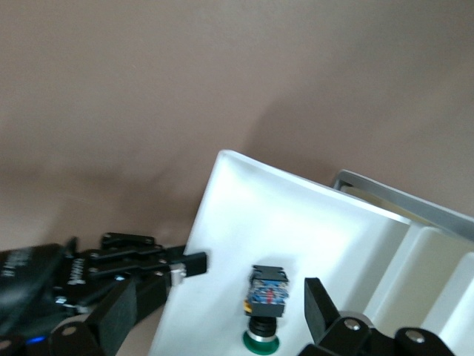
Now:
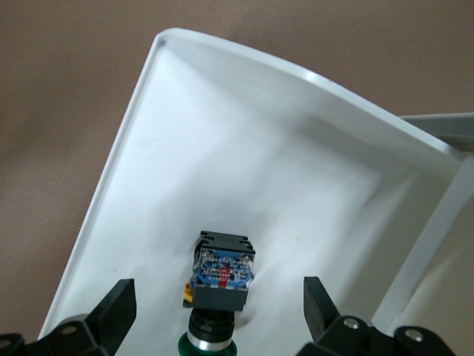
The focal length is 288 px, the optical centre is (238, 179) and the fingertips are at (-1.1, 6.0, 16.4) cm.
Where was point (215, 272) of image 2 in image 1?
[264, 293]
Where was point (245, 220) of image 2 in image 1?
[280, 258]
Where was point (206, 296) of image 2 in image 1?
[259, 308]
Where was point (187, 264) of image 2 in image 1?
[243, 287]
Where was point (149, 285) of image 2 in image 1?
[221, 300]
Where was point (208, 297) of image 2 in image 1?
[260, 309]
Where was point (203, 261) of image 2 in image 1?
[256, 287]
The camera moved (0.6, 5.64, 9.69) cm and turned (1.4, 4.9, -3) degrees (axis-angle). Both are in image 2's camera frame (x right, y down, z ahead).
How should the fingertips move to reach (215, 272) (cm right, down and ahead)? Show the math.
Same point in image 1: (264, 293)
Lens distortion: small, but the shift is too small to rely on once the turn is undone
Estimated depth ≈ 16.6 cm
Right of the camera = (x - centre x) · depth / focal length = (215 - 238) · 16.6 / 288 = -1.3 cm
Down from the camera = (y - centre y) · depth / focal length = (272 - 179) · 16.6 / 288 = 5.4 cm
From the fingertips = (right, down, depth) - fingertips = (-1.3, 5.4, 16.6) - (-1.1, 6.0, 16.4) = (-0.2, -0.6, 0.2) cm
Would the fingertips close on that exact spot? yes
